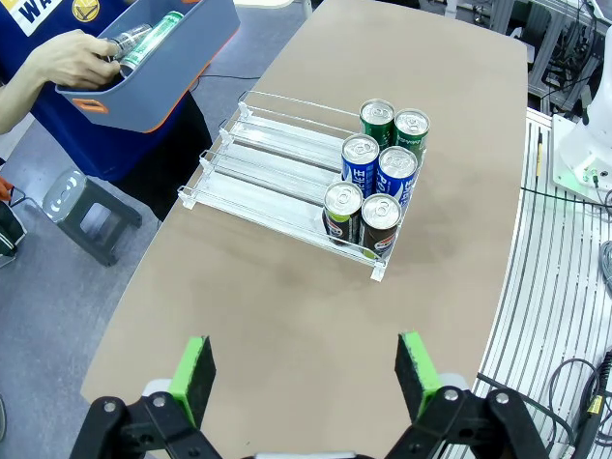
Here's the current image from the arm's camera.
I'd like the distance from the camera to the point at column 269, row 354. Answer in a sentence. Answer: The distance from the camera to the point at column 269, row 354 is 49.7 centimetres.
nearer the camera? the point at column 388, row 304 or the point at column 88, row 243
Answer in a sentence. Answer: Comparing the point at column 388, row 304 and the point at column 88, row 243, the smaller distance from the camera belongs to the point at column 388, row 304.
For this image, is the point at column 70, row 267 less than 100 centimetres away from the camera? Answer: no
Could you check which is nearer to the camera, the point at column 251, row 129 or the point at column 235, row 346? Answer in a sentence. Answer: Comparing how far the point at column 251, row 129 and the point at column 235, row 346 are from the camera, the nearer is the point at column 235, row 346.
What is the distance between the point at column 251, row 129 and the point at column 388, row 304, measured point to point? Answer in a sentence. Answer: The point at column 251, row 129 and the point at column 388, row 304 sit about 42.2 centimetres from each other.
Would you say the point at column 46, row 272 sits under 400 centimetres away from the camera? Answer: yes
